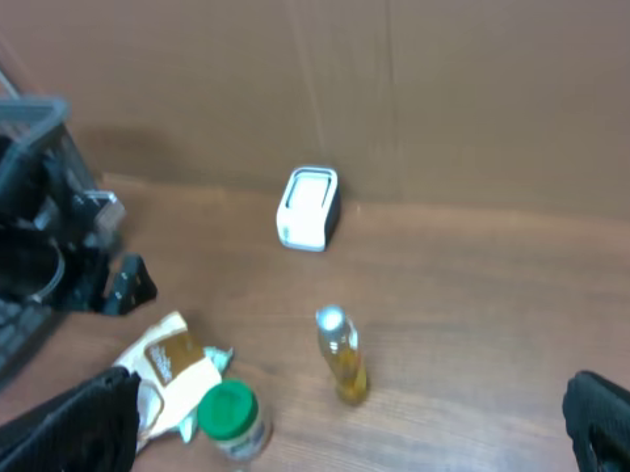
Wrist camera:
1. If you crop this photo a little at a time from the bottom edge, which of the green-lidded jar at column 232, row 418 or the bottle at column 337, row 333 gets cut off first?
the green-lidded jar
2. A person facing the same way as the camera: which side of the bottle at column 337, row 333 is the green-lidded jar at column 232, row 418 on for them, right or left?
left
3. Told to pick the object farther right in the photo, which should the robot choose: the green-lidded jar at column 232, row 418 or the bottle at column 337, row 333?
the bottle
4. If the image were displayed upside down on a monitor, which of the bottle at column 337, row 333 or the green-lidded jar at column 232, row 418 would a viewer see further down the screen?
the bottle
